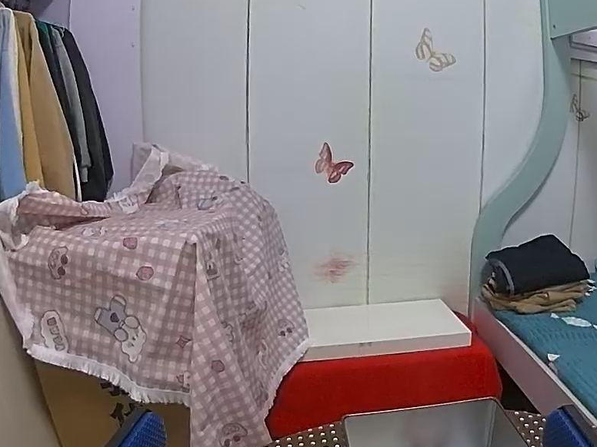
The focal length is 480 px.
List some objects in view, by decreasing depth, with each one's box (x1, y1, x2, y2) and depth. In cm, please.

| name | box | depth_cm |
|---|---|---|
| white flat box | [302, 299, 471, 362] | 150.8 |
| folded black clothing | [482, 234, 589, 296] | 149.7 |
| hanging jacket | [61, 29, 113, 200] | 123.6 |
| hanging jacket | [52, 27, 92, 179] | 111.3 |
| hanging jacket | [13, 12, 78, 198] | 94.2 |

